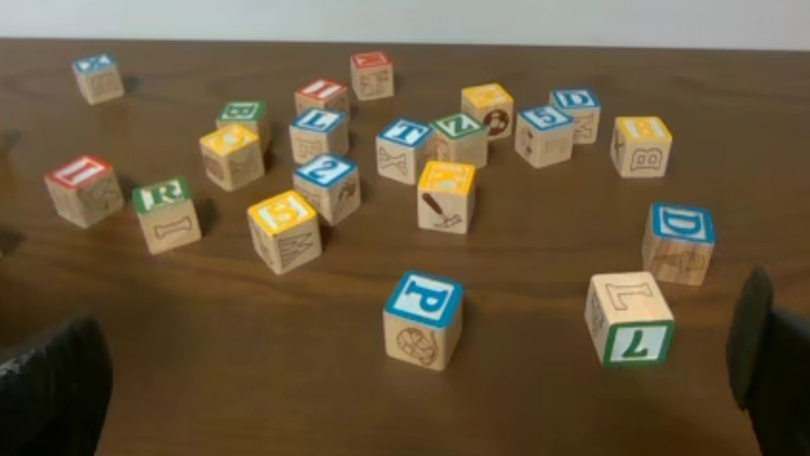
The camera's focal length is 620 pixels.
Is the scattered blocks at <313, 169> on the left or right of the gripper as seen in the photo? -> Pretty sure it's left.
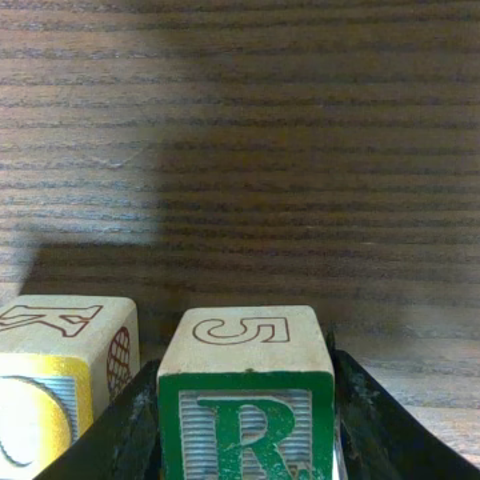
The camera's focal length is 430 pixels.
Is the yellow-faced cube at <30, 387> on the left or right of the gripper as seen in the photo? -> Pretty sure it's left.
